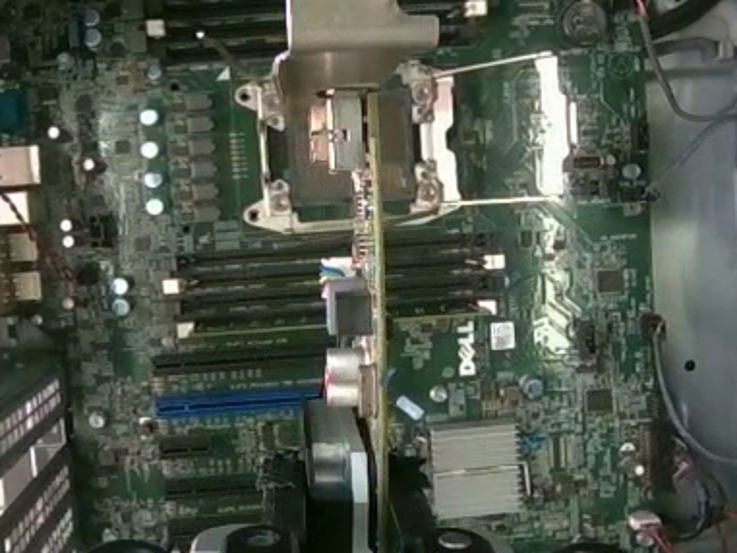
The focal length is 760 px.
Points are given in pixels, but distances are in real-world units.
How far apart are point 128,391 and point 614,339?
0.773ft

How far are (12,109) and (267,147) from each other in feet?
0.388

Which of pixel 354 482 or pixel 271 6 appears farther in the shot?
pixel 271 6

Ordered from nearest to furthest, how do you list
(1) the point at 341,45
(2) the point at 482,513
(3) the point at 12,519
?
(1) the point at 341,45 < (3) the point at 12,519 < (2) the point at 482,513

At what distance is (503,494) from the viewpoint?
0.378m

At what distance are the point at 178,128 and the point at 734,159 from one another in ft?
0.898

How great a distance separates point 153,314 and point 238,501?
100 millimetres

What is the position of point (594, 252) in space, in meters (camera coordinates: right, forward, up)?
(0.108, 0.376, 0.012)

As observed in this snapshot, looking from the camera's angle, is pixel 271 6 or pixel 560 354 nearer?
pixel 271 6

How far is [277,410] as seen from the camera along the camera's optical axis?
0.365 meters

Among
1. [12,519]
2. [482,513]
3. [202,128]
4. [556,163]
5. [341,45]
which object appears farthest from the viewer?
[482,513]

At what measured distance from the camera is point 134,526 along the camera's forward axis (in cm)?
36.4

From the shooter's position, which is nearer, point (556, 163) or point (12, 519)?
point (12, 519)

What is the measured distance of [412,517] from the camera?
124 mm

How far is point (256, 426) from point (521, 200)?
0.166 m

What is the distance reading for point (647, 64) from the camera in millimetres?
370

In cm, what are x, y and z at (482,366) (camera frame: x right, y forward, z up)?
(5.4, 37.5, -4.3)

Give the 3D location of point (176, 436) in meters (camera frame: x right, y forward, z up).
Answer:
(-0.092, 0.360, -0.076)

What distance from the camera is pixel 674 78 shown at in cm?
38.6

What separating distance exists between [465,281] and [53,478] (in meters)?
0.207

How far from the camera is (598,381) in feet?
1.254

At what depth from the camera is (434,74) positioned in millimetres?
353

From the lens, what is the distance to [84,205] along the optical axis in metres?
0.345
